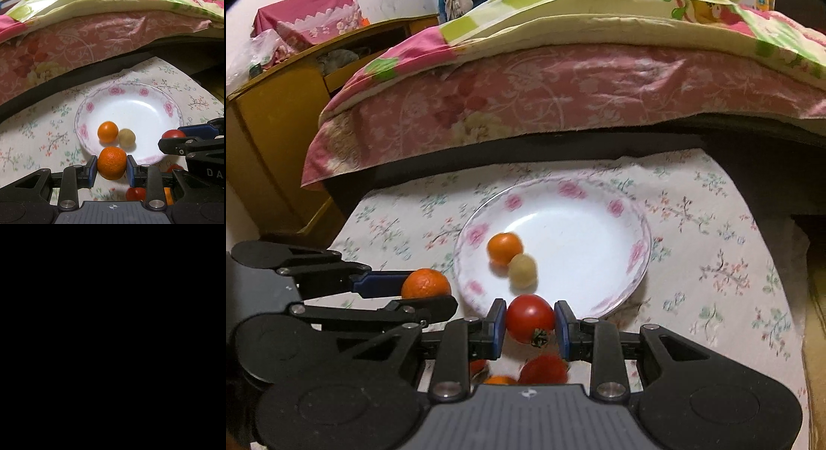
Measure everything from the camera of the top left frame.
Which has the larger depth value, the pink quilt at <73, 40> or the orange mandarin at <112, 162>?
The pink quilt
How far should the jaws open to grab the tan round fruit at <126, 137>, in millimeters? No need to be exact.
25 mm
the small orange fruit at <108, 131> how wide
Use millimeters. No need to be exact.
34 mm
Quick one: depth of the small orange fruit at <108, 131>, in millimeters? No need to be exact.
227 mm
